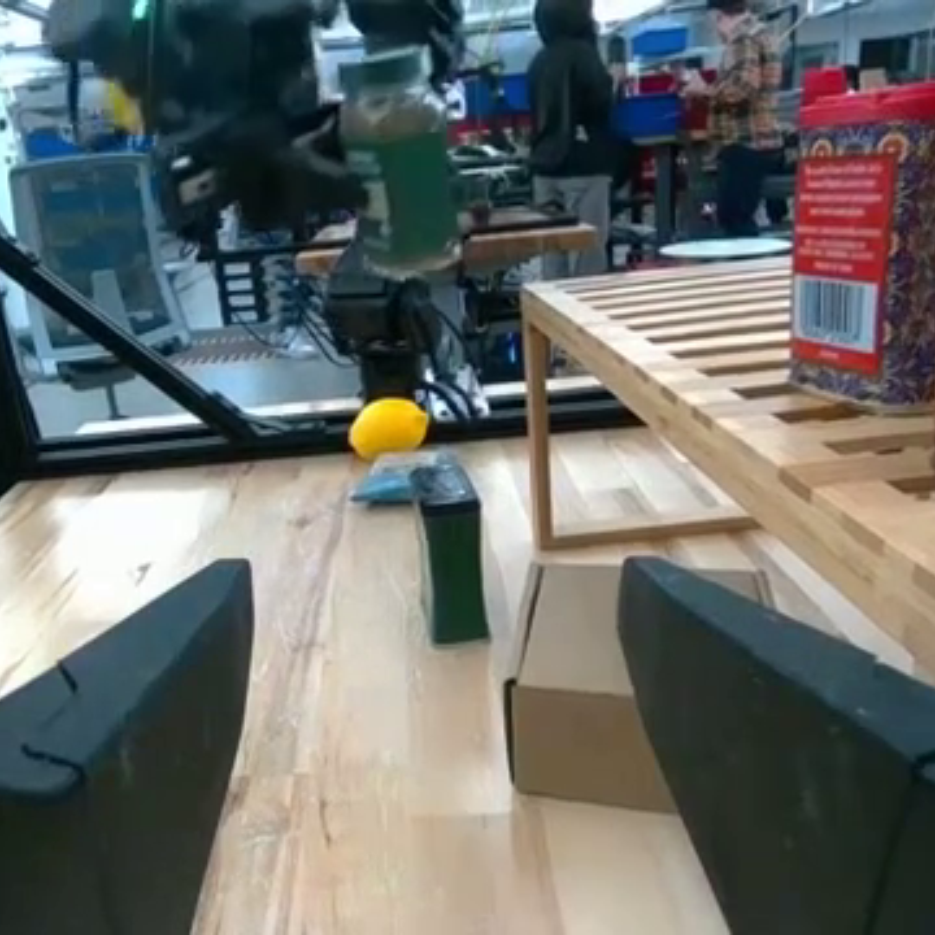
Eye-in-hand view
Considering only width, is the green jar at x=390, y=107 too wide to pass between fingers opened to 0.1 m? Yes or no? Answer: no
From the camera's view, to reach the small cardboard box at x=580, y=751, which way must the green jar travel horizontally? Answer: right
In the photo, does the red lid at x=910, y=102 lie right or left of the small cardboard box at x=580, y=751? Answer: right
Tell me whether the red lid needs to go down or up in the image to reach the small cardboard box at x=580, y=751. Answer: down
